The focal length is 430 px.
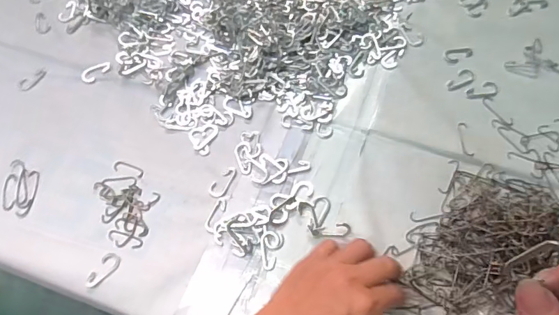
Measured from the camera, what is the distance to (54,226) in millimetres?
441

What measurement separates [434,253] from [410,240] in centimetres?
2.4

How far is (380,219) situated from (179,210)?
0.669ft

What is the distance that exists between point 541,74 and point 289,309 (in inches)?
15.96

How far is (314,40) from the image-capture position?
0.524 metres

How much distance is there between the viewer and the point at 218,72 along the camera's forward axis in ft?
1.702

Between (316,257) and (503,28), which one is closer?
(316,257)

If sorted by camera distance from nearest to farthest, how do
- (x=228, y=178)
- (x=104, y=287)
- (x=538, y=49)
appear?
(x=104, y=287), (x=228, y=178), (x=538, y=49)

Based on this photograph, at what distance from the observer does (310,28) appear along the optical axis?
1.735 ft

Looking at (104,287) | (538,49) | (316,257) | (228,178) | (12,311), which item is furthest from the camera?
(12,311)

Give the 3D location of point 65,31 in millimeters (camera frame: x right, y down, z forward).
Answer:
(-286, -169, 578)

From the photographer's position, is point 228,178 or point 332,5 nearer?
point 228,178

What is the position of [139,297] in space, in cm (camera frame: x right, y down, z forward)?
(-13.1, 13.1, 40.4)

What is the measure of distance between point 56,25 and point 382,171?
0.469 metres

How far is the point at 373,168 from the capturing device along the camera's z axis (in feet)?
1.504

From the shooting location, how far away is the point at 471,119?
477mm

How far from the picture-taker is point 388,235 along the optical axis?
0.421m

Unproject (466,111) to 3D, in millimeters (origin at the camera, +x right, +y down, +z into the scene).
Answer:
(209, -51, 483)

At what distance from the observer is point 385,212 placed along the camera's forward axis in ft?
1.426

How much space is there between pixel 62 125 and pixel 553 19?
23.98 inches

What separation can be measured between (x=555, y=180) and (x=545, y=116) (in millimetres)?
82

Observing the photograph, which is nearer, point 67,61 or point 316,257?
point 316,257

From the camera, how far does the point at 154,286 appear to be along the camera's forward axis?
409 mm
